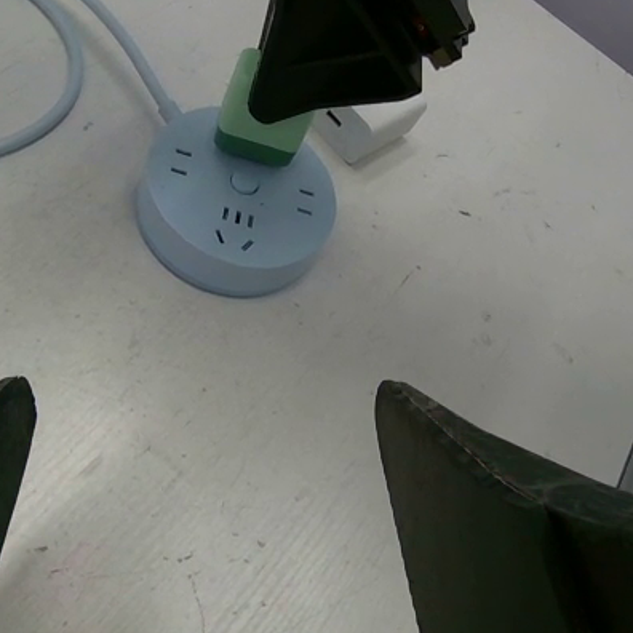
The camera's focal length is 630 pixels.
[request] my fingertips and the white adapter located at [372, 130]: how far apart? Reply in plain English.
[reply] The gap is 263 millimeters.
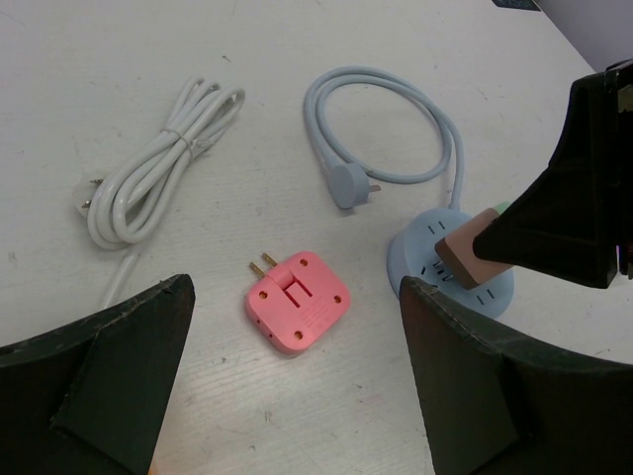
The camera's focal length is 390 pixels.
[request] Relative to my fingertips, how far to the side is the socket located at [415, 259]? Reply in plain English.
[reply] Approximately 87 millimeters to the right.
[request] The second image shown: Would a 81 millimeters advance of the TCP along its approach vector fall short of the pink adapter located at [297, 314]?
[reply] No
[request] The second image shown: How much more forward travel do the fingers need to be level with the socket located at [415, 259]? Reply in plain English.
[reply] Something like 97 millimeters.
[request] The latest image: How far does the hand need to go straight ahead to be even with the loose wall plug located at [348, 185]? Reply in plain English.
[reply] The loose wall plug located at [348, 185] is 155 millimeters ahead.
